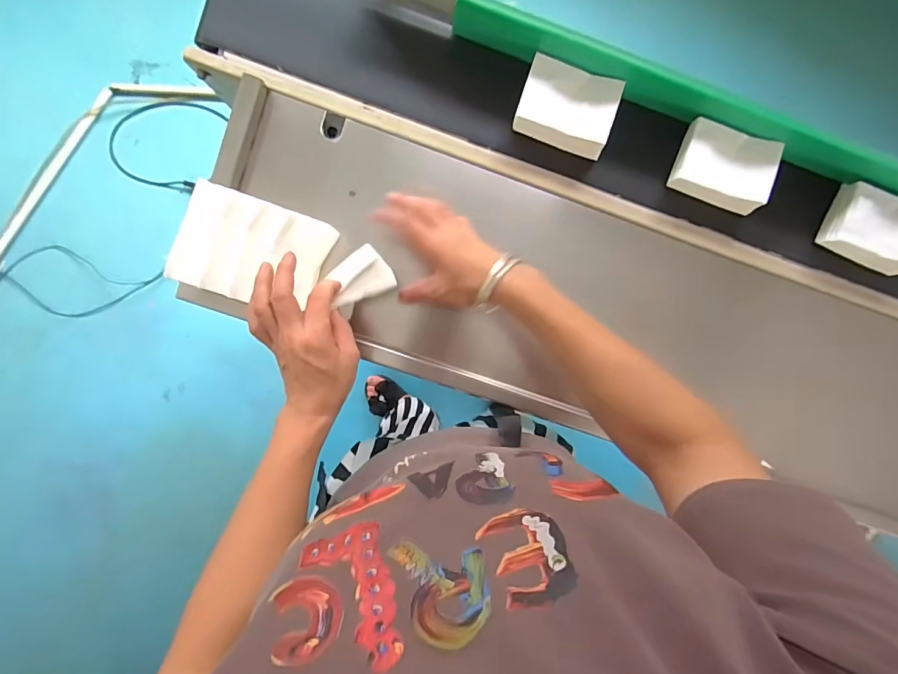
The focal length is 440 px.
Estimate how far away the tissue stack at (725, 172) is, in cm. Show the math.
Edges: (677, 152), (773, 184)
Real size ≈ 11.2 cm
Size in pixels = √((773 - 677)² + (184 - 152)²) = 101 px
Distance from the camera = focal length · real size / size in pixels = 440 · 11.2 / 101 = 48.8 cm
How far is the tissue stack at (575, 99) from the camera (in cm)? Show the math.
Edges: (522, 91), (613, 123)
Real size ≈ 10.5 cm
Size in pixels = √((613 - 522)² + (123 - 91)²) = 96 px
Distance from the camera = focal length · real size / size in pixels = 440 · 10.5 / 96 = 48.1 cm
